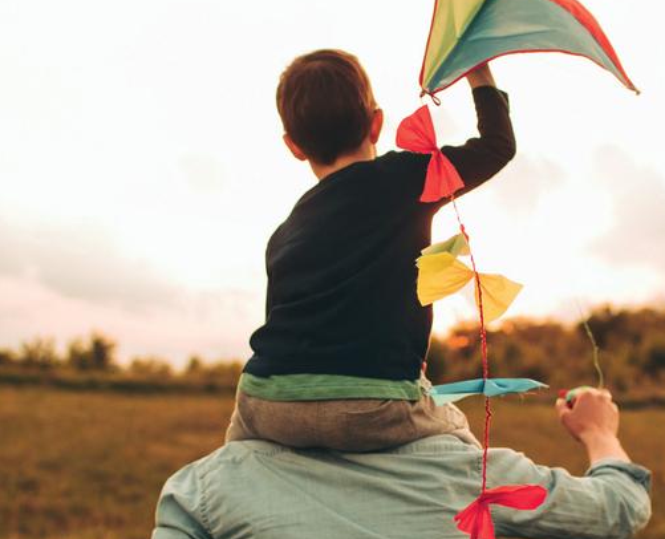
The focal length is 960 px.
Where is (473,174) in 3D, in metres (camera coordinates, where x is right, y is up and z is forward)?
(0.28, 0.18, 1.87)

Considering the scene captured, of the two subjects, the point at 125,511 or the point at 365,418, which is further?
the point at 125,511

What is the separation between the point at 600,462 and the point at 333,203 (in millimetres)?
878

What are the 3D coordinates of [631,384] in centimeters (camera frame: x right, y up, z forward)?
(981, -375, 3058)

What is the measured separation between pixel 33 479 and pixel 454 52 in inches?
394

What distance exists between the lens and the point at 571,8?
5.88ft

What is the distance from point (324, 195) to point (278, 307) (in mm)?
240

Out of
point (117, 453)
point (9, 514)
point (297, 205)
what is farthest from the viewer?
point (117, 453)

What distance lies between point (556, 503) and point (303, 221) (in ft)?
2.65

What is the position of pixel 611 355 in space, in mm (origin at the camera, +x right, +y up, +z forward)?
(9281, -2832, 31130)

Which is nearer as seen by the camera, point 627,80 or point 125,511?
point 627,80

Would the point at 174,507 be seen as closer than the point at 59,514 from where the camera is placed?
Yes

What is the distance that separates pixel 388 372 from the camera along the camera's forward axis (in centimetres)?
187

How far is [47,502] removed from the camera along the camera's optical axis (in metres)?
9.59

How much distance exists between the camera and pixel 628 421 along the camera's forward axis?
20.9 metres

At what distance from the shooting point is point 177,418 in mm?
17785

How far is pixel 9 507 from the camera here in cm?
930

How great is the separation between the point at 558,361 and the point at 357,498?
20755 millimetres

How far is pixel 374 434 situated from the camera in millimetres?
1848

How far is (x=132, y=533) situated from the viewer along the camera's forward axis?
8446mm

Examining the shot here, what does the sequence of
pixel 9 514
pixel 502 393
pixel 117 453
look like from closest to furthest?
pixel 502 393 → pixel 9 514 → pixel 117 453

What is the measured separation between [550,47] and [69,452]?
12012 millimetres

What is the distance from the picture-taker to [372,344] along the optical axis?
72.4 inches
